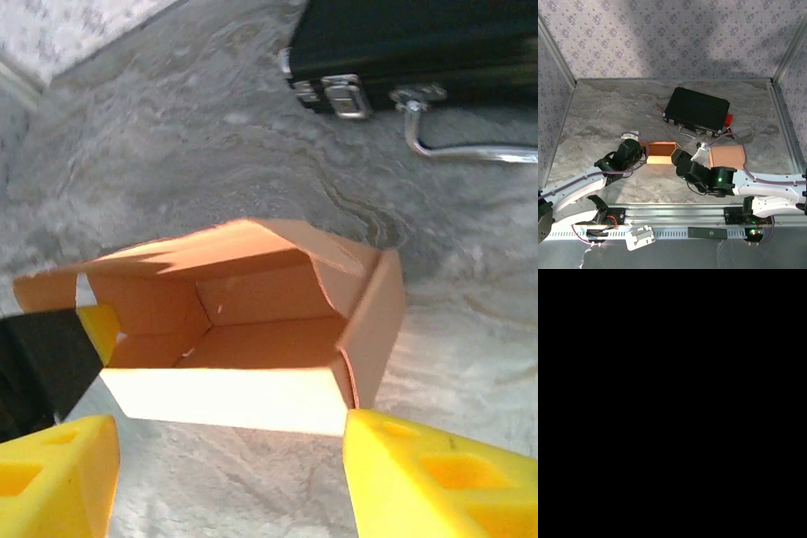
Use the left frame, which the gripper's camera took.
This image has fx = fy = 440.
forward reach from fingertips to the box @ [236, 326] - 20.7 cm
